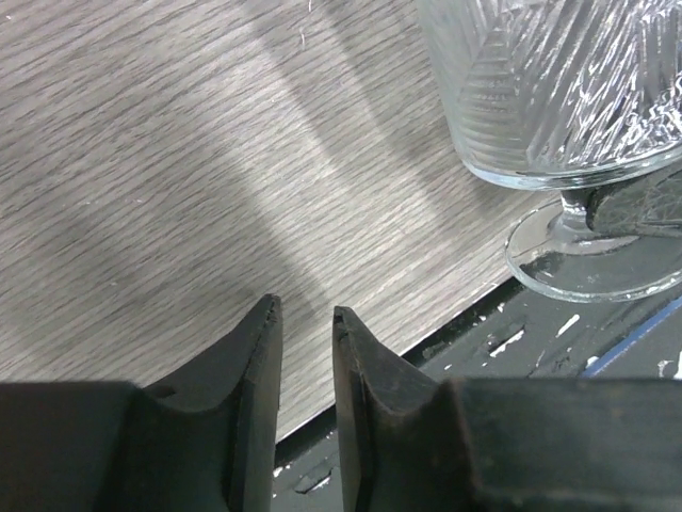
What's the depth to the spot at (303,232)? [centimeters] 15.6 cm
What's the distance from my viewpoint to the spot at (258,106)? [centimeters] 14.2 cm
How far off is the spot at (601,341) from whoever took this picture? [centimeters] 22.1 cm
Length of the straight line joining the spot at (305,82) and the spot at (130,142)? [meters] 0.056 m
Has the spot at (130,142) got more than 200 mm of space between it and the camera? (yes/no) no
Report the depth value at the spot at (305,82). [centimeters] 14.5 cm
